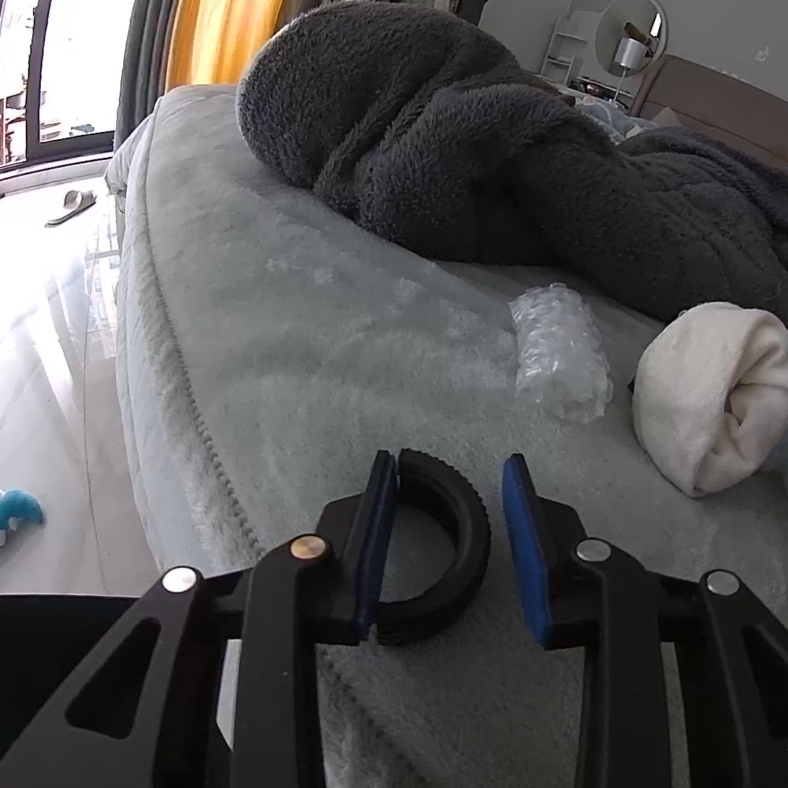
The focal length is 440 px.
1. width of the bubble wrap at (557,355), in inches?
Around 1.3 in.
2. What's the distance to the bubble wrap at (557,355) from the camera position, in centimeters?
Around 15.3 cm.
